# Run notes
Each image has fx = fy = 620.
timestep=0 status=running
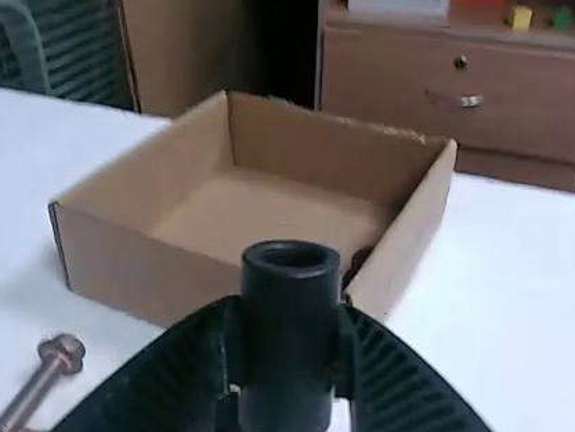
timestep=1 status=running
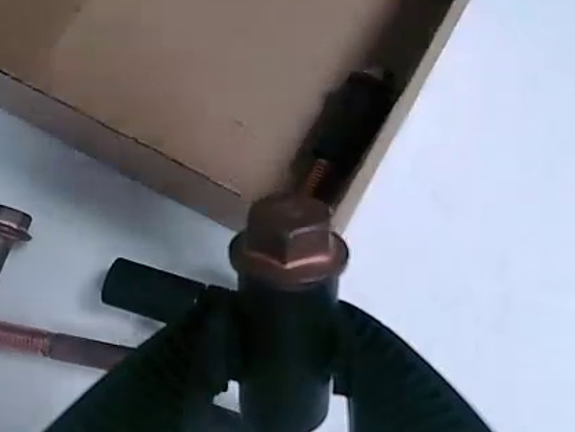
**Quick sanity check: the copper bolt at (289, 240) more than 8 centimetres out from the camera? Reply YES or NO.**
YES

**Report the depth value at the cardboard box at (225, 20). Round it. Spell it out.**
twenty-eight centimetres

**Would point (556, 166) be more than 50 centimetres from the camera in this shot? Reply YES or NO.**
NO

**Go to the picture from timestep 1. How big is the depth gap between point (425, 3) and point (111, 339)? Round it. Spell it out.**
five centimetres

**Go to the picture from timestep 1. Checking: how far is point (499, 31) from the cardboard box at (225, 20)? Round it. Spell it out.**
twelve centimetres

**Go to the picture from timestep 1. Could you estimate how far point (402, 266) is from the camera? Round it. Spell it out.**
twenty-four centimetres

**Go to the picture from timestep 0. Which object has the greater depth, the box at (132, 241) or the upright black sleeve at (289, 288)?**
the box

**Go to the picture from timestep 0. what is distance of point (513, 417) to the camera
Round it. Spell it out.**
twenty-six centimetres

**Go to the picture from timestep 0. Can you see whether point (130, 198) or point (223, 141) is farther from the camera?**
point (223, 141)

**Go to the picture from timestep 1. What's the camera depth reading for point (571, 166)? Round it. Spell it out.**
twenty-six centimetres

